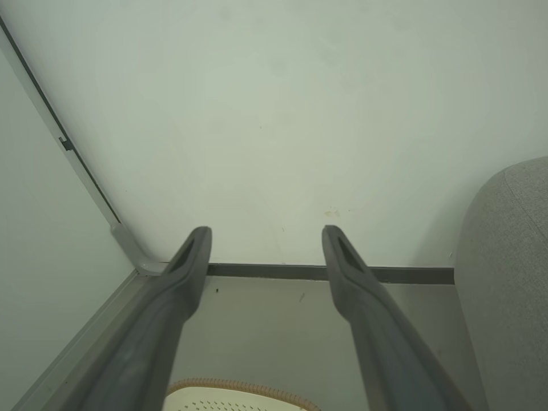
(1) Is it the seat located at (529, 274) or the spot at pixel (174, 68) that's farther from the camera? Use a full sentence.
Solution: Seen from the camera, of the seat located at (529, 274) and the spot at pixel (174, 68) the further one is the spot at pixel (174, 68).
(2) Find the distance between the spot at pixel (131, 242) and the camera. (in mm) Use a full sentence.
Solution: From the lens, the spot at pixel (131, 242) is about 873 millimeters away.
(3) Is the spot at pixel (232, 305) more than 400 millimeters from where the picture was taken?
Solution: Yes
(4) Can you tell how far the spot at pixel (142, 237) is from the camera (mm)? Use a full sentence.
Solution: Relative to the camera, the spot at pixel (142, 237) sits at a depth of 892 millimeters.
